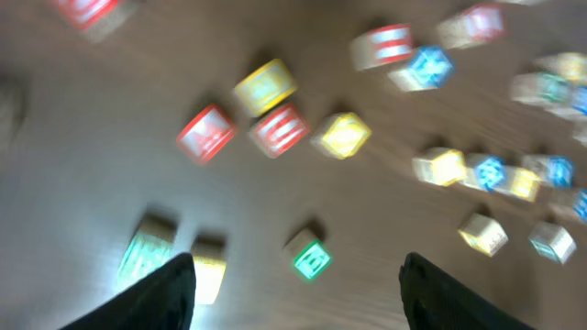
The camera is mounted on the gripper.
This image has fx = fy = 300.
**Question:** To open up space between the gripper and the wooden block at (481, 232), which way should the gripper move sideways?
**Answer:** Left.

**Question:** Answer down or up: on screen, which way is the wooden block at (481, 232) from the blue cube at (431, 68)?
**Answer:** Down.

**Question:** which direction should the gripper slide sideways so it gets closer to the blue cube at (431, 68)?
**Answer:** Right.

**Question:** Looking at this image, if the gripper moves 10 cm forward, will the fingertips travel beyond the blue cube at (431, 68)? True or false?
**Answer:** False.

